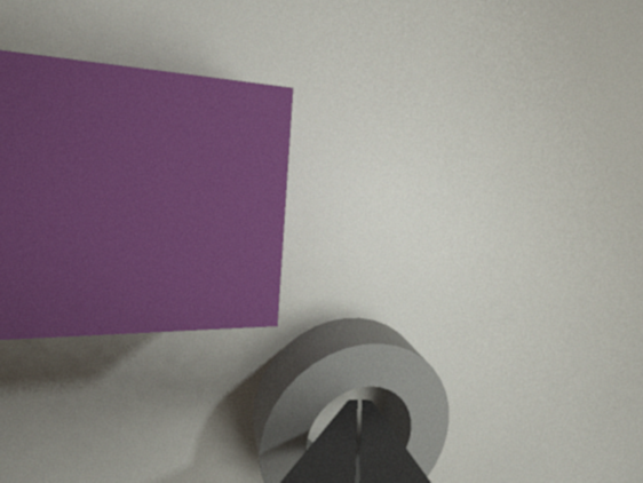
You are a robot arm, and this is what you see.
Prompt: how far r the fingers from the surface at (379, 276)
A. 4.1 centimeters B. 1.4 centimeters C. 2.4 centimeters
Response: A.

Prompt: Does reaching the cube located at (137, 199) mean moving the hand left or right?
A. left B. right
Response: A.

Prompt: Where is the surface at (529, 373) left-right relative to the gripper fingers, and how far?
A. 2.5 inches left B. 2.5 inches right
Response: B.

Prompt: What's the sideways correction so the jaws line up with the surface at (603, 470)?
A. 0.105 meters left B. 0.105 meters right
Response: B.

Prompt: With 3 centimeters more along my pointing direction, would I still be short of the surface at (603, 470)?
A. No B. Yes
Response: B.

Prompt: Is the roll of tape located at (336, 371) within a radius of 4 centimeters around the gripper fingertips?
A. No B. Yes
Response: B.

